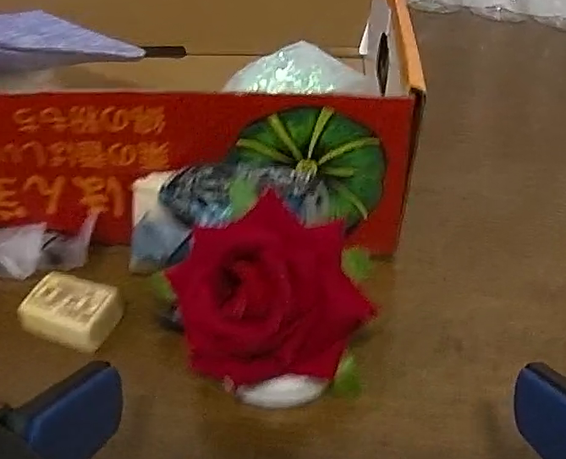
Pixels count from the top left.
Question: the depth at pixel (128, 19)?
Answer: approx. 42.1cm

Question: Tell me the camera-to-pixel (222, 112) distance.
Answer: approx. 21.2cm

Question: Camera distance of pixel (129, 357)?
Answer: approx. 20.4cm

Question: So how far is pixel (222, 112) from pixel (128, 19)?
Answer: approx. 25.2cm

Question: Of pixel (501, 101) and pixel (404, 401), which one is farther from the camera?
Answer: pixel (501, 101)

